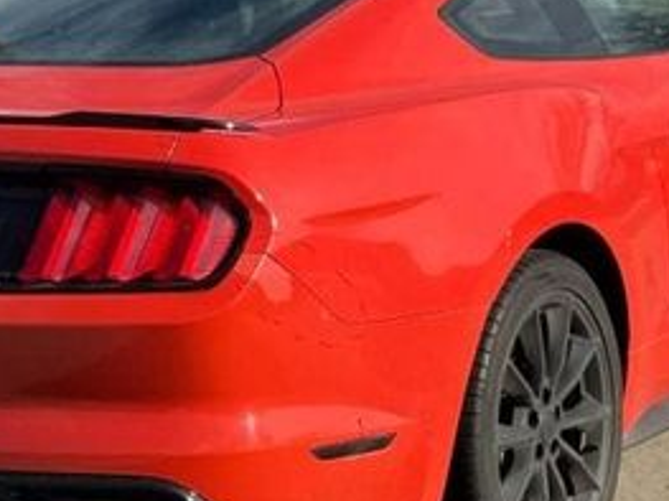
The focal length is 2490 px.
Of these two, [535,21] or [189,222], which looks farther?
[535,21]

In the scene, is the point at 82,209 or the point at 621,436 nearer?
the point at 82,209

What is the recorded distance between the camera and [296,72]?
16.3ft

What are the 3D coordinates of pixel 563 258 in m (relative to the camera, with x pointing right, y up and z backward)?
(0.48, -0.02, -5.21)

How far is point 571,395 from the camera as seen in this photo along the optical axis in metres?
5.28

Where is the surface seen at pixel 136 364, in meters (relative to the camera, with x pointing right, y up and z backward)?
(-0.35, -0.20, -4.40)

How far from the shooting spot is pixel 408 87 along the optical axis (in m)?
5.06

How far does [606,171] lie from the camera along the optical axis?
17.5ft

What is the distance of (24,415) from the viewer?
445cm

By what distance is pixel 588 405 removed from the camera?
530 centimetres

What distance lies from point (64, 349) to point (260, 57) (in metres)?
0.91

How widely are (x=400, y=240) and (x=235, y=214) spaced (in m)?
0.40

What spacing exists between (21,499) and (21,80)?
1032mm

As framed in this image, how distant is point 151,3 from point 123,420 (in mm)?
1367

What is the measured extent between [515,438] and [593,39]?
1.06 meters

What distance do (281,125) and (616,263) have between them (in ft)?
3.43

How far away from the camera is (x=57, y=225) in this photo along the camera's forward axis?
4.47 metres

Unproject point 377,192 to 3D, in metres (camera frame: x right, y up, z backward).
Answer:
(0.08, 0.11, -4.70)

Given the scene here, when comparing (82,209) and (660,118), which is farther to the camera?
(660,118)

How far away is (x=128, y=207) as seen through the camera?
447cm

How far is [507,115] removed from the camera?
5.10 meters
